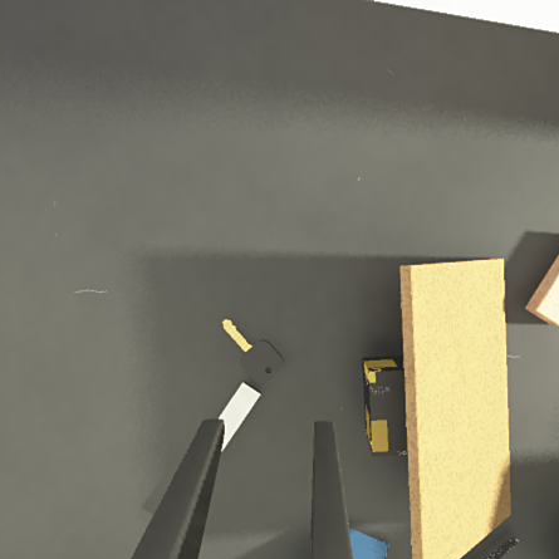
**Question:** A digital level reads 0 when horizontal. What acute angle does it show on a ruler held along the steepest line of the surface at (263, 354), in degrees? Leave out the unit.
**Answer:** 0

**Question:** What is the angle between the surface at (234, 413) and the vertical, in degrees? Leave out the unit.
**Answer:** 90

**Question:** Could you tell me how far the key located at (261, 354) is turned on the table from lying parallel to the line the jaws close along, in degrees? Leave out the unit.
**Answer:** 48

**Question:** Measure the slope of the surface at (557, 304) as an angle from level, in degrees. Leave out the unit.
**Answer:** 0

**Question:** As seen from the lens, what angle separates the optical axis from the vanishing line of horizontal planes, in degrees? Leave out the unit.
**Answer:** 86

